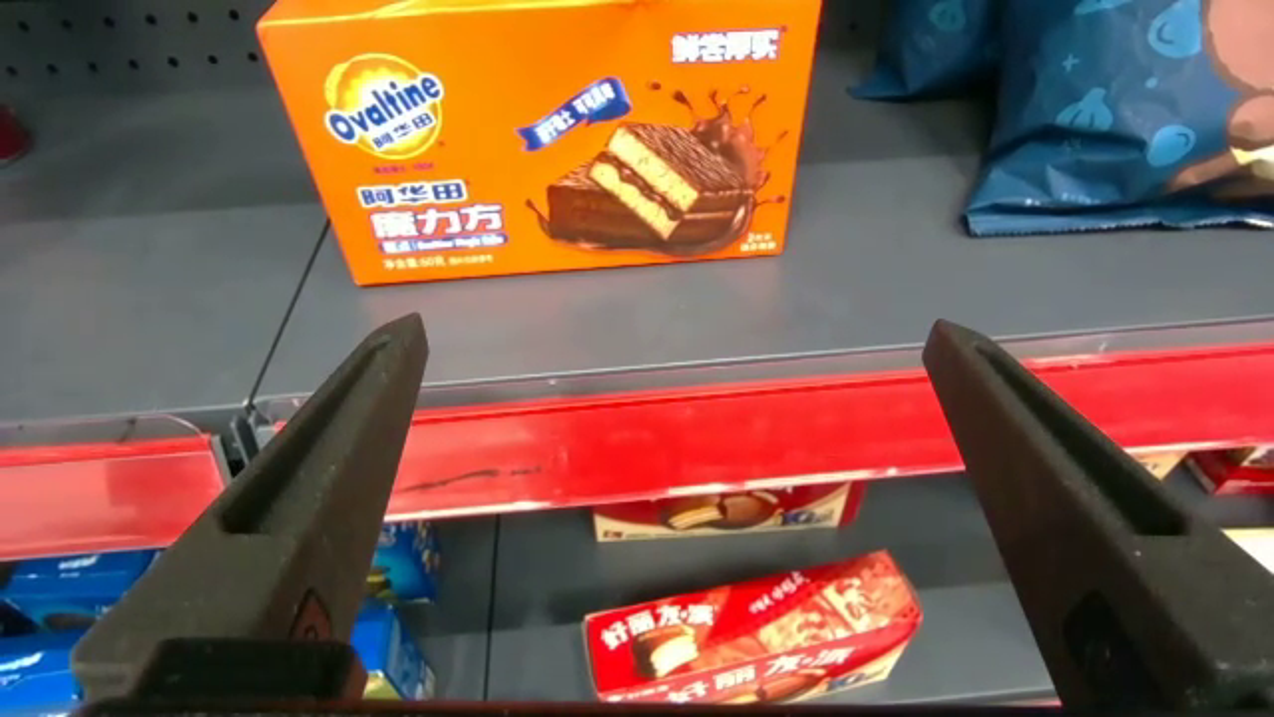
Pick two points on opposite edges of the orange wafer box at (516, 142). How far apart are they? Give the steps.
Real span ≈ 17.0 cm
Edges: (301, 142), (799, 142)
Span in pixels = 799 − 301 = 498 px
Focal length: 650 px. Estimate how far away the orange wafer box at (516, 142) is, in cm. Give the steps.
Distance from the camera = focal length × real span ÷ span in pixels = 650 × 17.0 ÷ 498 = 22.2 cm
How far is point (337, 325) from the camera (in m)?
0.25
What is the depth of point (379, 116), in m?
0.21
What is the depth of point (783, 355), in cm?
22.3
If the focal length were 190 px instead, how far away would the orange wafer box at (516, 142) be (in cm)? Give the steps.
Distance from the camera = focal length × real span ÷ span in pixels = 190 × 17.0 ÷ 498 = 6.5 cm
